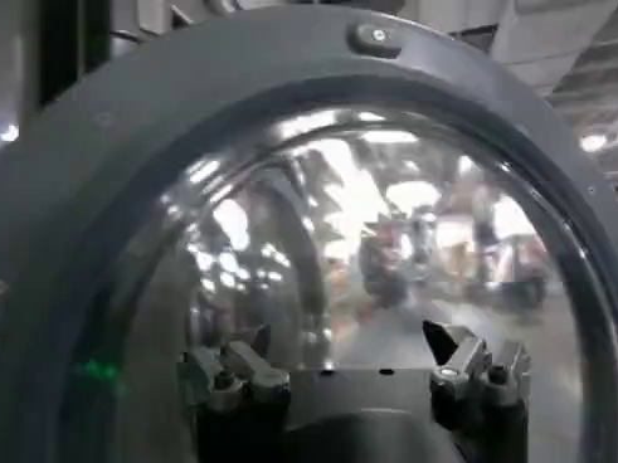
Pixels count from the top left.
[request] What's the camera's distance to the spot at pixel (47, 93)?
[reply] About 12.8 inches.
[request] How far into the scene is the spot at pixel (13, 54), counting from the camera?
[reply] Roughly 12.1 inches.
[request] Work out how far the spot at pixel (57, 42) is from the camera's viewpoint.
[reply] Estimated at 13.4 inches.
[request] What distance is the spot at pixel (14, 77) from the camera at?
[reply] Somewhere near 12.1 inches.
